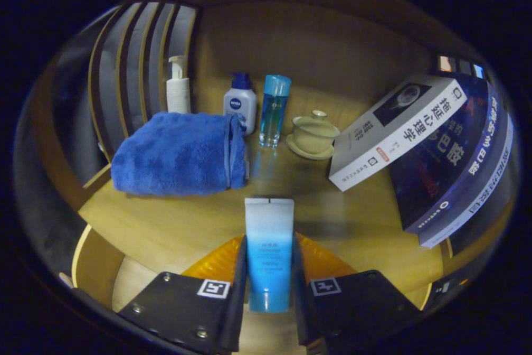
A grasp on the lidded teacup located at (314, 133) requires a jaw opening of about 6.7 centimeters.
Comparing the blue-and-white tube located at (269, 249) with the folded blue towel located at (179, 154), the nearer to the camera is the blue-and-white tube.
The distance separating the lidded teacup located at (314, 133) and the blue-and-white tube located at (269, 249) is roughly 19.1 centimeters.
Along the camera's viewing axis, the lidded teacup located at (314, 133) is 24.0 centimeters out.
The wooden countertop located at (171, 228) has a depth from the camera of 14.9 centimeters.
